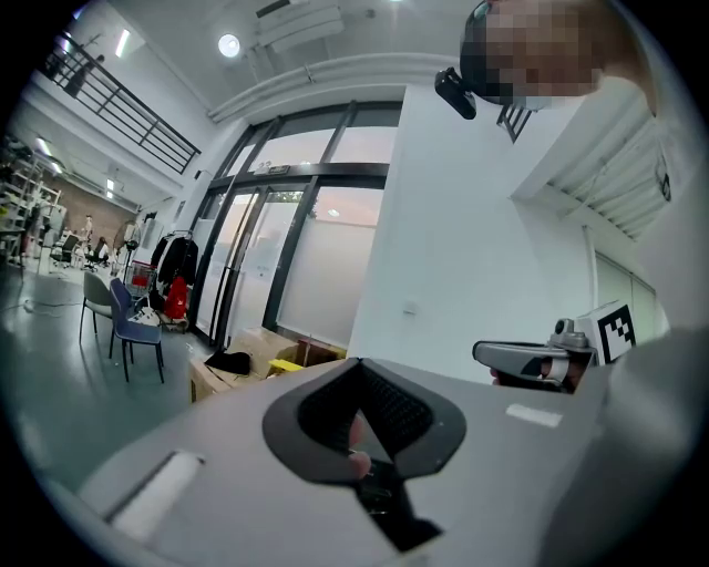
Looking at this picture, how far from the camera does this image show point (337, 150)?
6.516ft

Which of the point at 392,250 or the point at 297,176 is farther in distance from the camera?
the point at 297,176

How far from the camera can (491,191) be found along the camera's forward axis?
1172 mm

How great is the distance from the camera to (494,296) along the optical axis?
1.031m

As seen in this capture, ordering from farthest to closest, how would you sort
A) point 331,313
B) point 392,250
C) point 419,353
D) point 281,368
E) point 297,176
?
point 297,176 > point 331,313 > point 392,250 > point 419,353 > point 281,368

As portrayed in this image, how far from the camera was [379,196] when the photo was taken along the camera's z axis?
171.4 centimetres

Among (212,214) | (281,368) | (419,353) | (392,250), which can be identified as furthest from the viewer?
(212,214)

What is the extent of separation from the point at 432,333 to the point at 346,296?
2.717ft

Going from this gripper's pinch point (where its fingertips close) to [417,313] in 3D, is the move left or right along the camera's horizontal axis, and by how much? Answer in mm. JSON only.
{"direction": "right", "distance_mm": 419}

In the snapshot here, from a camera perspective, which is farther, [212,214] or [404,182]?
[212,214]

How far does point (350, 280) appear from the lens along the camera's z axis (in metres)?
1.591

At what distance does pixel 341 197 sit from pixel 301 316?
1.377m

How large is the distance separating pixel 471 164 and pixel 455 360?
1.772 m

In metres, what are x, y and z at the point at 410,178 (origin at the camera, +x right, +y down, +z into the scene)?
(0.483, -0.921, 1.339)

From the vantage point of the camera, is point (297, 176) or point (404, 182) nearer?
point (404, 182)

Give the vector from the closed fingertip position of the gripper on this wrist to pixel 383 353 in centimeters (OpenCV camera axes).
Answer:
(18.5, 47.1, 102.3)

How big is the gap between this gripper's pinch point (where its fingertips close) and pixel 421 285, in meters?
1.152

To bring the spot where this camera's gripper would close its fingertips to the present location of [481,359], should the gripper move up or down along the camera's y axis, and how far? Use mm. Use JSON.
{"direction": "down", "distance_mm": 35}

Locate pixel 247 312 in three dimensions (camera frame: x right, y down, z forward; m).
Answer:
(-1.282, 0.379, 1.749)

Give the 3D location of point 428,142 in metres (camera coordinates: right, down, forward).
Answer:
(0.750, -1.460, 1.386)

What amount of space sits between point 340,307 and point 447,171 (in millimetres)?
1640

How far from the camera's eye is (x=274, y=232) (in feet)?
6.090

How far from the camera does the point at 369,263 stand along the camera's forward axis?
48.54 inches

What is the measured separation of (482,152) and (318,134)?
2390 millimetres

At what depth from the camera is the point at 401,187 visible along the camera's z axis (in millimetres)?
1335

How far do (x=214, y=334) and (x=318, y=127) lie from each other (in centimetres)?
358.0

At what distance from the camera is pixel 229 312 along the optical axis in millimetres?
1807
